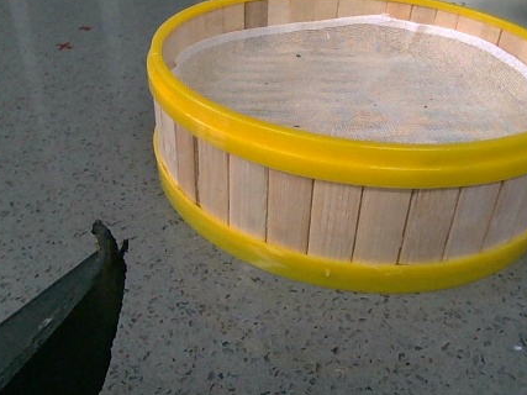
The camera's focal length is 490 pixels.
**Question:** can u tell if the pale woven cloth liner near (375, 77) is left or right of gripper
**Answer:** Easy: right.

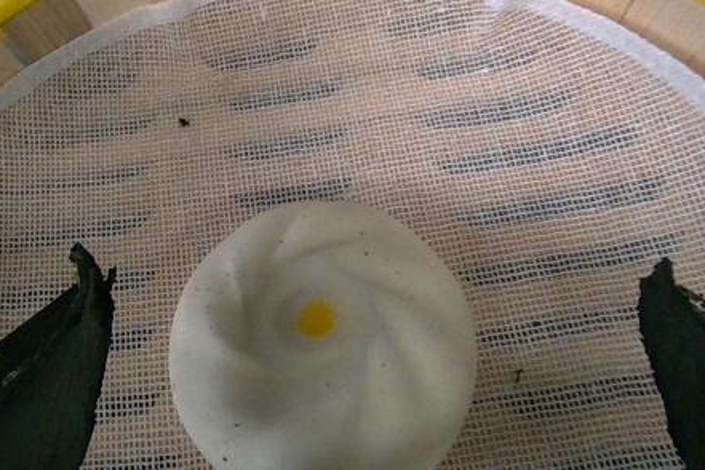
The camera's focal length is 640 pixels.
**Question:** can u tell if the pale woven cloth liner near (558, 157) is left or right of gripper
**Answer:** Easy: right.

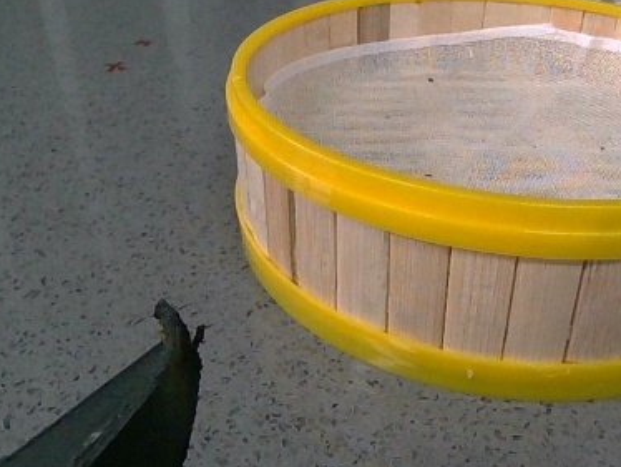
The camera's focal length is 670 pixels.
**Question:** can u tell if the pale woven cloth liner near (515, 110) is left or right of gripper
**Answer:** Easy: right.

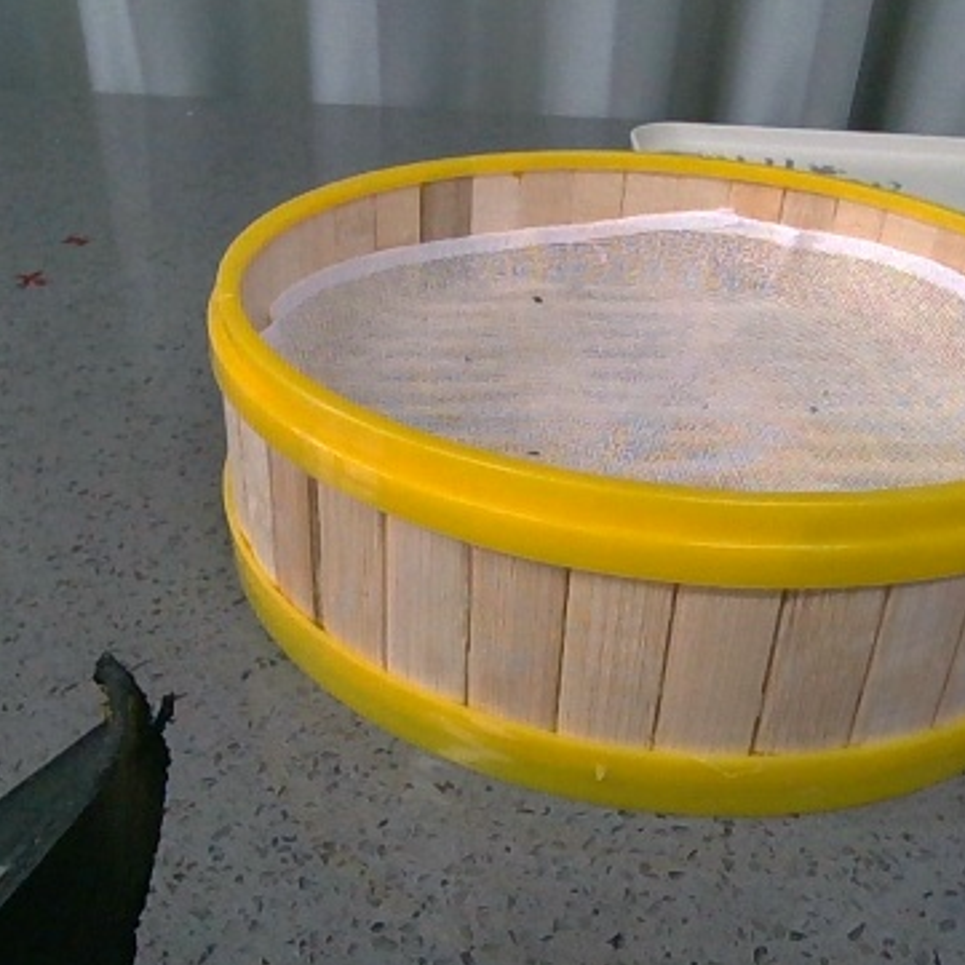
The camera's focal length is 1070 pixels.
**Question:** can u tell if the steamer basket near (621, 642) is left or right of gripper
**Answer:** Easy: right.

